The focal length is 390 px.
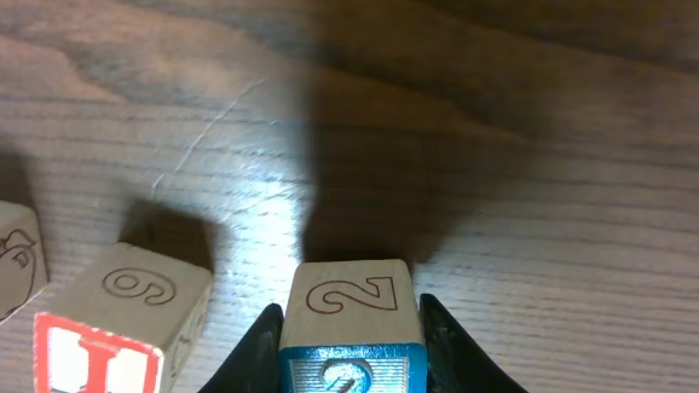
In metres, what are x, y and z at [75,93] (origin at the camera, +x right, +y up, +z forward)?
(-0.068, 0.026, 0.095)

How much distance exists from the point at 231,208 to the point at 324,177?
27mm

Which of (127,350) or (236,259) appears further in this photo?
(236,259)

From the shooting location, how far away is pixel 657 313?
0.359ft

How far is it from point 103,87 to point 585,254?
13.0cm

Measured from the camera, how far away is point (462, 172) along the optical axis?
3.81 inches

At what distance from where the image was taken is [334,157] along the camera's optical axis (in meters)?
0.097

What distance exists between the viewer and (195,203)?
10.5 cm

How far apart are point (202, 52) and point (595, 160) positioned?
96mm

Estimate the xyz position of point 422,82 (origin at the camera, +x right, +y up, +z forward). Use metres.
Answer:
(0.017, 0.026, 0.089)

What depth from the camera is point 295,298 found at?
0.090 meters

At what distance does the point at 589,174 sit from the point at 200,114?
3.76 inches

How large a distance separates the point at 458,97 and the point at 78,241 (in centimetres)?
11.3

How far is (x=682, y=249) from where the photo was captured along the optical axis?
101 millimetres

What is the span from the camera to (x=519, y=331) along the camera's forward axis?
115 mm

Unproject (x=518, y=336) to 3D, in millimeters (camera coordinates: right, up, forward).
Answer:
(49, -41, 116)

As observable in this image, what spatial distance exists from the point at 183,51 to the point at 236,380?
0.235ft

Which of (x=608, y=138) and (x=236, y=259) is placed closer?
(x=608, y=138)

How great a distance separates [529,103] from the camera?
89 mm

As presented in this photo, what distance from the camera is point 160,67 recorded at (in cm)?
9.1
